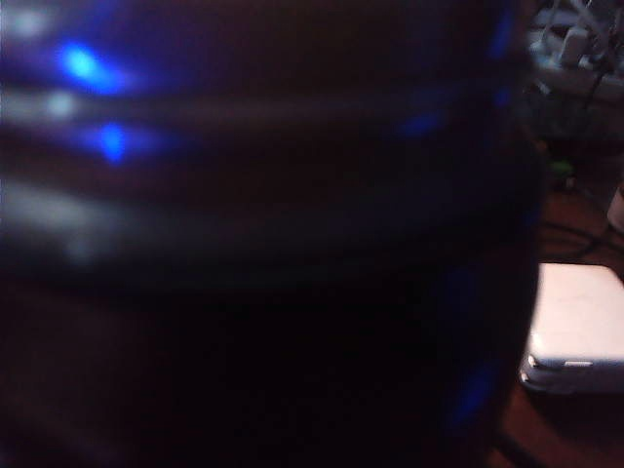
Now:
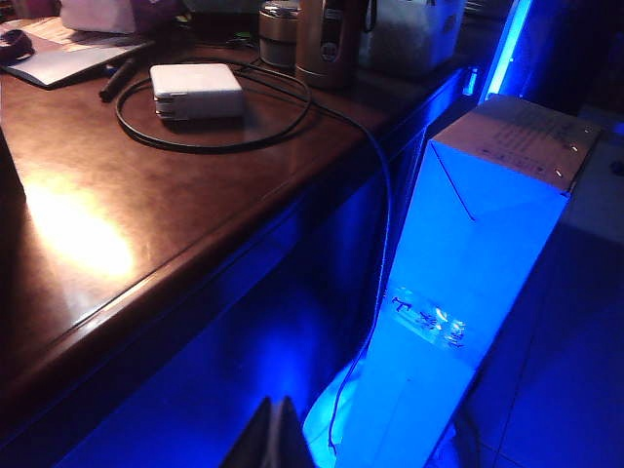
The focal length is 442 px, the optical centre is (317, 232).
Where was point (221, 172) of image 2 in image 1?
out of view
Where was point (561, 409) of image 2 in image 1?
out of view
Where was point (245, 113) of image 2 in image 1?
out of view
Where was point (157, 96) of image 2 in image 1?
[540, 360]
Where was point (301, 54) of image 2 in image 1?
out of view
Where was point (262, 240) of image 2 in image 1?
out of view
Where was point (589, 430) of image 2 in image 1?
out of view
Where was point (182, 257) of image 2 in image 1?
out of view
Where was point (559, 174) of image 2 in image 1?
out of view
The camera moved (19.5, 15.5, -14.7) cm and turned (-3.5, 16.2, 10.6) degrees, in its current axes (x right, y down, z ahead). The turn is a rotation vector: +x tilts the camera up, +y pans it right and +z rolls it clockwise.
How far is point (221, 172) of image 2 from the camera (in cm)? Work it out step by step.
Match in image 1: out of view, so can't triangulate
Depth ≈ 35.2 cm
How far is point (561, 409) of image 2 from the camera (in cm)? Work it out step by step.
Match in image 1: out of view, so can't triangulate
Depth ≈ 109.2 cm
